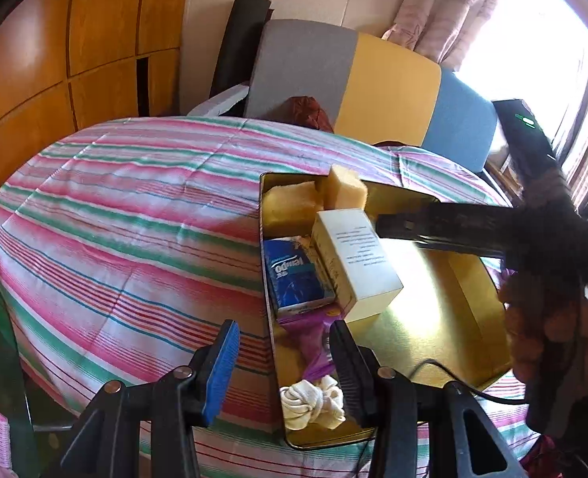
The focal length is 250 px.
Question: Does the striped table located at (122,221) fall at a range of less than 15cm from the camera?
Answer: no

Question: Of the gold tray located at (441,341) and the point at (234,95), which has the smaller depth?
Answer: gold tray located at (441,341)

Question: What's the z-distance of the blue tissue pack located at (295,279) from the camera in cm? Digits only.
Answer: 20.9

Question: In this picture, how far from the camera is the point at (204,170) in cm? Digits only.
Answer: 35.1

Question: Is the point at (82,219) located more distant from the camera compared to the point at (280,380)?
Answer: yes

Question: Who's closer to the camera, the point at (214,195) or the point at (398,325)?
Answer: point at (398,325)

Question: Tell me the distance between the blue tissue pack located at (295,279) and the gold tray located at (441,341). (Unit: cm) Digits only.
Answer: 18.1

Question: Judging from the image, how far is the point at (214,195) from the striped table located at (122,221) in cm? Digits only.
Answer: 12.8

